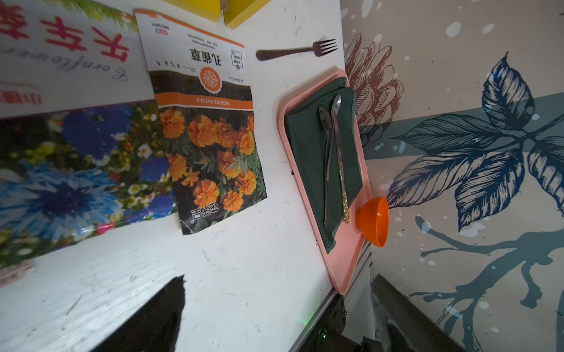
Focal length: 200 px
how far away is the marigold bag at column 210, row 152 from the tray at column 343, row 262
Give it in centimetres. Answer in JSON.
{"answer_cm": 37.3}

How far are the point at column 380, row 91 and the point at column 482, row 260 from each other? Give it in centimetres. Answer in JSON.
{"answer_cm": 42.3}

dist the point at column 139, row 253 to the point at column 69, row 18? Give it in centimetres. Answer in JSON.
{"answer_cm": 15.4}

The marigold bag at column 210, row 152 — depth? Give it in centimetres. Answer in JSON.
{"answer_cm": 19.4}

How much further away from here is the point at column 330, row 237 than the point at column 111, row 336? Give it in centimetres. Answer in JSON.
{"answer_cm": 30.5}

does the tray at column 343, row 262 sit further than 90 cm away from the lens
Answer in JSON.
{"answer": false}

